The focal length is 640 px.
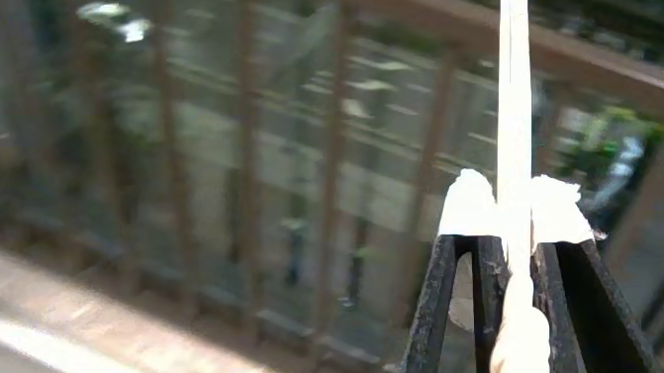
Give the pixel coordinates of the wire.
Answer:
[514, 60]

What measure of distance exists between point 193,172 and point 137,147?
10.0 centimetres

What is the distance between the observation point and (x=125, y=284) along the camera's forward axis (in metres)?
1.306

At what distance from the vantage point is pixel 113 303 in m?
1.303

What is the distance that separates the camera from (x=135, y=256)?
1.263 meters

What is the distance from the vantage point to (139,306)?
4.222 ft

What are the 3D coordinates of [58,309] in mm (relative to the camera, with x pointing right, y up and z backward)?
(-502, -233, -1304)

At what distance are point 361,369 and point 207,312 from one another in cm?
31.4

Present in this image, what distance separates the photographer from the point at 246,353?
3.967 feet

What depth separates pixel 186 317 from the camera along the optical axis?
1258 mm

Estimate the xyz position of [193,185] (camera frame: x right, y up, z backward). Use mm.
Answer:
(-207, -1, -1045)

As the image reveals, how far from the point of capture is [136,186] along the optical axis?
112.4 cm

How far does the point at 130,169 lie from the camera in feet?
3.595
